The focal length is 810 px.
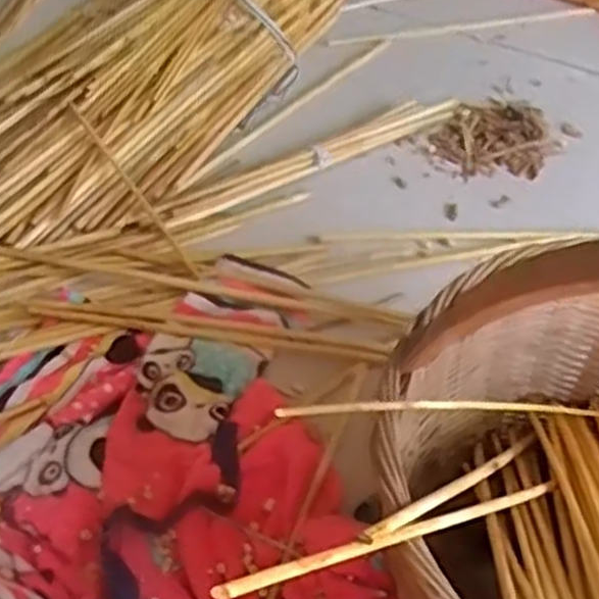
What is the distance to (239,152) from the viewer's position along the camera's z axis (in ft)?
3.573

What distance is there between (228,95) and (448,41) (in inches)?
13.90

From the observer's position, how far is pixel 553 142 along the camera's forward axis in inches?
44.55

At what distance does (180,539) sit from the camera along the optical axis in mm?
759

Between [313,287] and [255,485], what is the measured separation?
0.274m

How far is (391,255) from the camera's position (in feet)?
3.400

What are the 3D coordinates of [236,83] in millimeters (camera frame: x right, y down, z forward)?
(-89, -294, 1144)

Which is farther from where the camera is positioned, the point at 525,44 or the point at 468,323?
the point at 525,44

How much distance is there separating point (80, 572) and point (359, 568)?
0.271 metres

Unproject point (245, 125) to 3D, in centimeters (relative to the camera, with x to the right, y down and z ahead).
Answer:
(-7.5, -23.1, 111.1)

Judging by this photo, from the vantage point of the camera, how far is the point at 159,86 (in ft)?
3.618

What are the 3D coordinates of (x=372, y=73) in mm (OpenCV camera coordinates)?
(100, -312, 1183)

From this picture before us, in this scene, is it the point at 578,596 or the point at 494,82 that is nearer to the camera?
the point at 578,596

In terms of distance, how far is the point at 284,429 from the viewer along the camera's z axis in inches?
33.11

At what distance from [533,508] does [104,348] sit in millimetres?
488

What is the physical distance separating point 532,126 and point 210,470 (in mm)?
672

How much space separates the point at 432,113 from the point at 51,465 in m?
0.701

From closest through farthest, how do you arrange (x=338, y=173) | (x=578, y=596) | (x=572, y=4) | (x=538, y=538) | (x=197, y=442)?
(x=578, y=596)
(x=538, y=538)
(x=197, y=442)
(x=338, y=173)
(x=572, y=4)

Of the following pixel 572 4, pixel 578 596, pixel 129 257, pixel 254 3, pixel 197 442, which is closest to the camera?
pixel 578 596

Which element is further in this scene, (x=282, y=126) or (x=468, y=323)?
(x=282, y=126)

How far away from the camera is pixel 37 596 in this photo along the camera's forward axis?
0.709m

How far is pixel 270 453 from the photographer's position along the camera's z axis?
0.832 m

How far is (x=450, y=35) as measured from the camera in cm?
126.3
